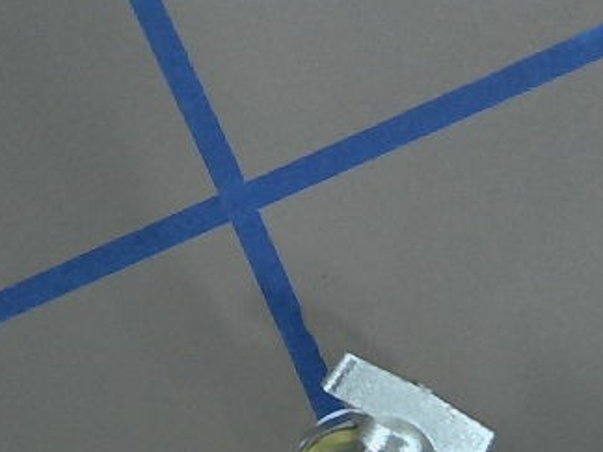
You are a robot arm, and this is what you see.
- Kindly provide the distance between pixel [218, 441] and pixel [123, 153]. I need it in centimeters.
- Just about 10.3 centimeters.
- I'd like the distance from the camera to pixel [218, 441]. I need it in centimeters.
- Roughly 29.1 centimeters.
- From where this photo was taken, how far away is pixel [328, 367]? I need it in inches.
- Approximately 11.3 inches.
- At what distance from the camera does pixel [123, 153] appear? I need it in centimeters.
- I'd estimate 28.7 centimeters.
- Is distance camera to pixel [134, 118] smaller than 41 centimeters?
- Yes
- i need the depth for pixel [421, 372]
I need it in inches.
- 11.3 inches from the camera.
